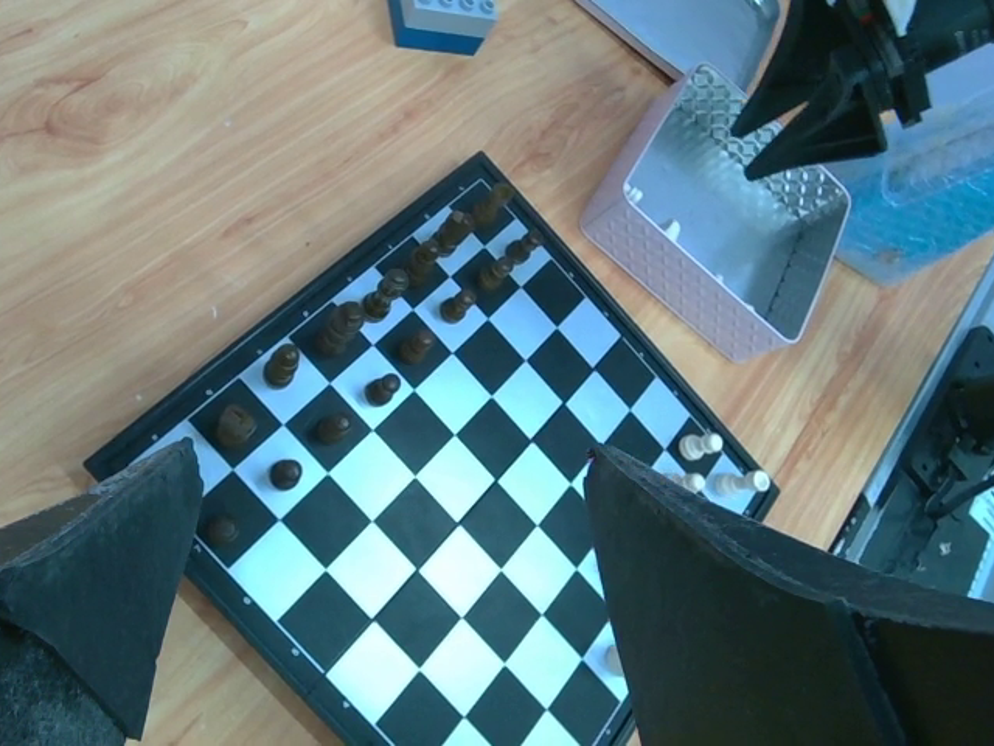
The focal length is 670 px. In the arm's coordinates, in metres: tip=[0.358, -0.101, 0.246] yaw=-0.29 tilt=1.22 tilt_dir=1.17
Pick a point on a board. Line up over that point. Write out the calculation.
Board: at (403, 578)
Where the gripper would land: (271, 535)
Error right in the image ≈ 0.072 m
Error up in the image ≈ -0.020 m
Image right, in the arm's axes = (cos(yaw), sin(yaw)) = (cos(-0.29), sin(-0.29)) = (0.958, -0.286)
Image up, in the arm's axes = (-sin(yaw), cos(yaw)) = (0.286, 0.958)
Move = error right * image right + error up * image up = 0.072 * (0.958, -0.286) + (-0.020) * (0.286, 0.958) = (0.063, -0.040) m
Target = tip + move = (0.358, -0.101) + (0.063, -0.040) = (0.421, -0.141) m
Distance to move = sqrt(0.063^2 + (-0.040)^2) = 0.075 m
Lined up before moving (within 0.02 m)? 0.075 >= 0.02, so no
